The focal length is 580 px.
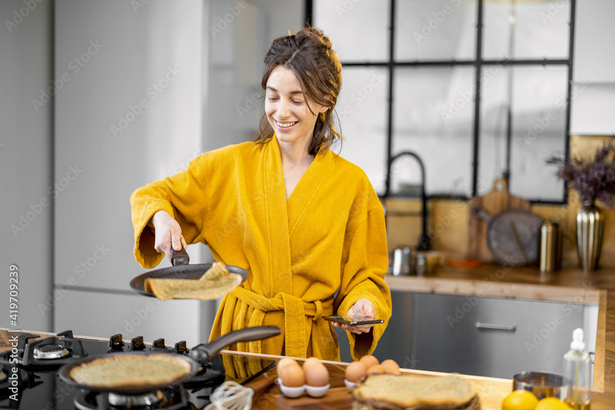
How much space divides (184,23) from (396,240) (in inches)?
61.0

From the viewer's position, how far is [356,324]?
1304 millimetres

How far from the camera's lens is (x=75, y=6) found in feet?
8.93

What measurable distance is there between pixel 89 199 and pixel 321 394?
2059mm

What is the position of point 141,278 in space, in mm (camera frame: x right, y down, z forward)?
(-347, 153, 1202)

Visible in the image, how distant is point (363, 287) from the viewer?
60.8 inches

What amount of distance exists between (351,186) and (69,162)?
68.7 inches

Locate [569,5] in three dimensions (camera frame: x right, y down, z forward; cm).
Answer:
(132, -101, 290)

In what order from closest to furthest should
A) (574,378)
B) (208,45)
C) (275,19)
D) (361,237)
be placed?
(574,378) < (361,237) < (208,45) < (275,19)

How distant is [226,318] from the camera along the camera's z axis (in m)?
1.52

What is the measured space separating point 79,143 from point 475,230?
6.67 feet

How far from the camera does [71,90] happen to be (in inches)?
109

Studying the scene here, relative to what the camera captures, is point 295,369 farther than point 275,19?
No

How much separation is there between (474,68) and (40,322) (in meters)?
2.56

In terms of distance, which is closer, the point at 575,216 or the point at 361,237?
the point at 361,237

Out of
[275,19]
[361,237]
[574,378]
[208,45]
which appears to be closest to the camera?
[574,378]

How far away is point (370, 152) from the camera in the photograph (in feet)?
10.5

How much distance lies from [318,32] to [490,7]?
5.87 feet

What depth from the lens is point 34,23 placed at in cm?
273

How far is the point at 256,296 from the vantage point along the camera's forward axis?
1.49m

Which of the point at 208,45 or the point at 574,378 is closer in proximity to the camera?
the point at 574,378

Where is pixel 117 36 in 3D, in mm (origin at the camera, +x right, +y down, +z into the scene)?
(-874, -776, 2656)

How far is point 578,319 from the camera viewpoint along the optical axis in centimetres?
240
